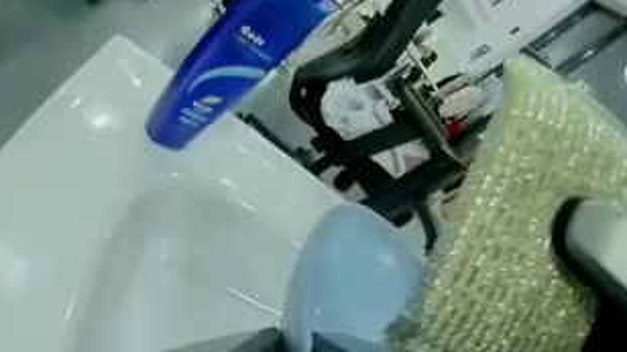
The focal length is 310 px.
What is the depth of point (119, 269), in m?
0.19
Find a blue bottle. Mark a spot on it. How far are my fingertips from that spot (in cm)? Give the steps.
Where the fingertips would meet: at (302, 325), depth ≈ 11.0 cm
Blue bottle: at (229, 57), depth ≈ 19.7 cm
Ahead = object depth − fingertip depth = 19.7 − 11.0 = 8.7 cm
Right of the fingertips ≈ -4.4 cm
Down from the fingertips ≈ -14.0 cm
Straight-line distance = √(ahead² + right² + down²) = √(8.7² + (-4.4)² + (-14.0)²) = 17.1 cm
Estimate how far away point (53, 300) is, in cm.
14.4
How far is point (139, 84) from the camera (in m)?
0.26
